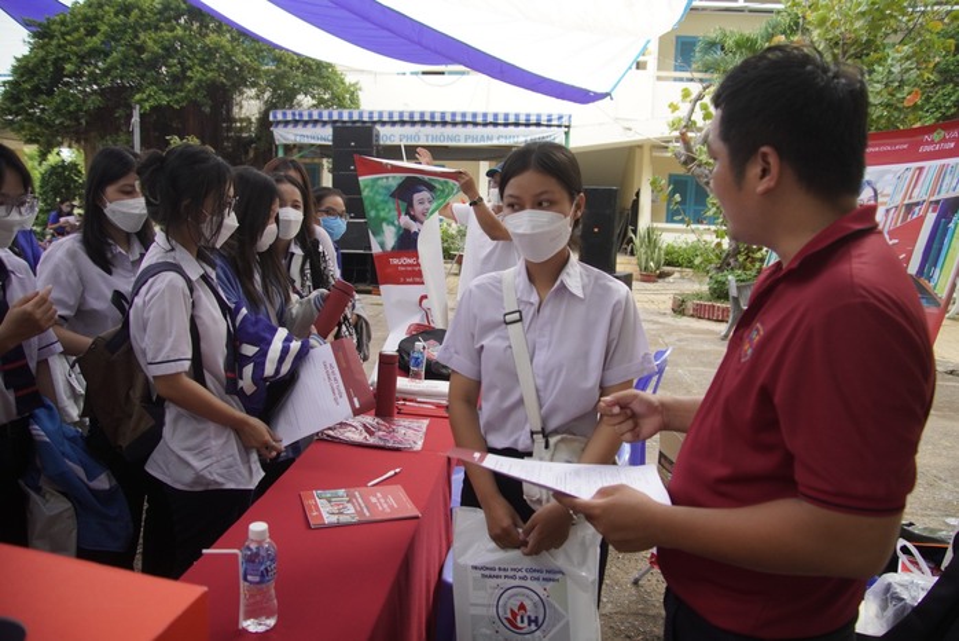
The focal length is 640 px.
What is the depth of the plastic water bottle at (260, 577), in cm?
123.2
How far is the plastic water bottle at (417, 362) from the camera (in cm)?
326.2
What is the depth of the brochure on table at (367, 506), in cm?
178.6
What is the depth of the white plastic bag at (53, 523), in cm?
194.5
